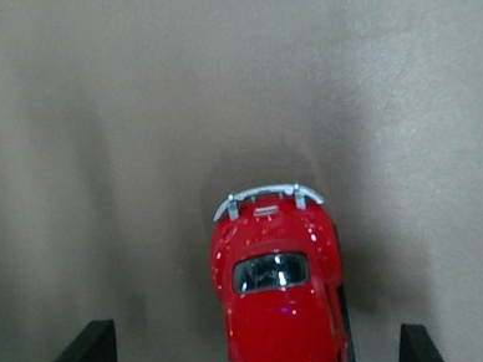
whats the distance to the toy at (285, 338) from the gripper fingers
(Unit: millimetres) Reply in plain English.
The separation between the fingertips and the toy at (285, 338) measures 27 millimetres.
